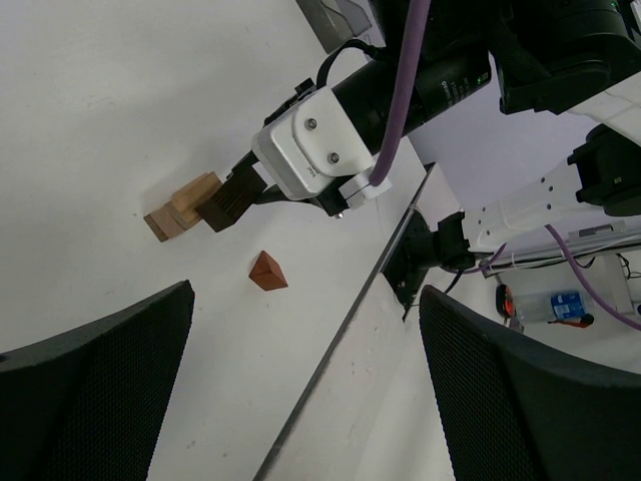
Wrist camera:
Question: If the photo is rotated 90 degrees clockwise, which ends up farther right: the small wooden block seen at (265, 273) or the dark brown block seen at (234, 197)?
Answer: the dark brown block

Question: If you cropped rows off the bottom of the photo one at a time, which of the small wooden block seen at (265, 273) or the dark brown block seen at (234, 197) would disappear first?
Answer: the small wooden block

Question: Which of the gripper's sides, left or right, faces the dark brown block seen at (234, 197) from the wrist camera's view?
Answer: left

